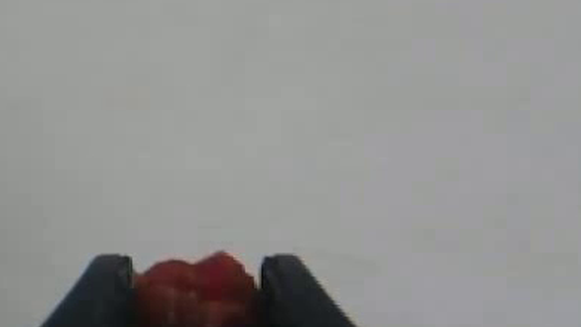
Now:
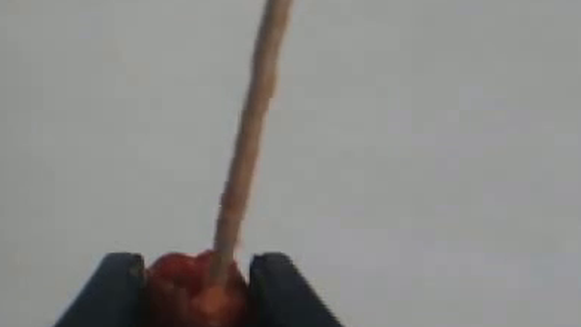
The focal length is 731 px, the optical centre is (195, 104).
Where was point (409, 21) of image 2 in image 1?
[220, 27]
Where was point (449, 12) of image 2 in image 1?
[259, 15]
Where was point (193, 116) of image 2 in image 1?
[1, 145]
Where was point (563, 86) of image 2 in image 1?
[374, 90]
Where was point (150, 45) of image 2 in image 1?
out of view
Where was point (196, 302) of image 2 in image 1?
moved
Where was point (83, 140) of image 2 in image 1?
out of view
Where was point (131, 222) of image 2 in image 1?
out of view
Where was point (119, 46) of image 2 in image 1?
out of view
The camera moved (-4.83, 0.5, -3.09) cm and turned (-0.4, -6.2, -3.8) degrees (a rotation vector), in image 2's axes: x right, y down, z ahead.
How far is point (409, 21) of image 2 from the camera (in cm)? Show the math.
Same point in image 1: (220, 27)
Lens distortion: small
Without the rotation = (220, 27) rotated by (0.4, 6.2, 3.8) degrees = (305, 26)
Shift in x = 305 - 409 = -104 px
Pixels from centre = 305 - 195 = 110 px
Depth = (focal length × move right - pixels from centre × move ahead) / shift = (731 × (-4.83) - 110 × (-3.09)) / (-104) = (-3530.73 - (-339.9)) / (-104) = -3190.83 / (-104) = 30.7 cm
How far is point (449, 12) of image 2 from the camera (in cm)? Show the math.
Same point in image 1: (259, 15)
Lens distortion: small
Without the rotation = (259, 15) rotated by (0.4, 6.2, 3.8) degrees = (346, 16)
Shift in x = 346 - 449 = -103 px
Pixels from centre = 346 - 195 = 151 px
Depth = (focal length × move right - pixels from centre × move ahead) / shift = (731 × (-4.83) - 151 × (-3.09)) / (-103) = (-3530.73 - (-466.59)) / (-103) = -3064.14 / (-103) = 29.7 cm
